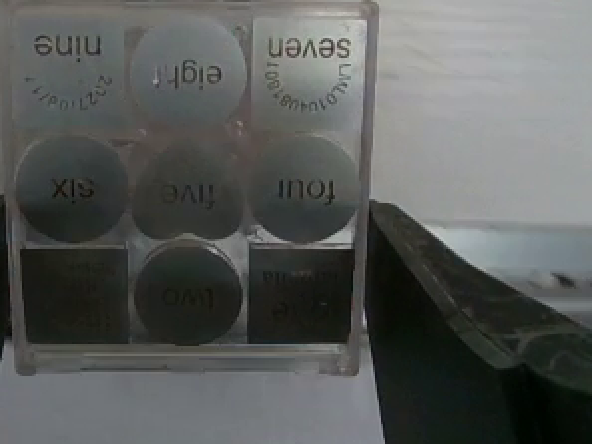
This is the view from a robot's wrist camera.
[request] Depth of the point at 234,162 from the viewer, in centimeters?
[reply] 15.4 centimeters
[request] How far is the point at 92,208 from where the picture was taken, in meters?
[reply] 0.147 meters
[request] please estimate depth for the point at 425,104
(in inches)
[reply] 6.9 inches
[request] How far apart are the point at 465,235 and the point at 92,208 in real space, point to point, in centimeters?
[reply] 9.3 centimeters
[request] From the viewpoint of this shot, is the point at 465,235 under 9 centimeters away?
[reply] No
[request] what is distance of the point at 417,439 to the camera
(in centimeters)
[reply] 11.0 centimeters
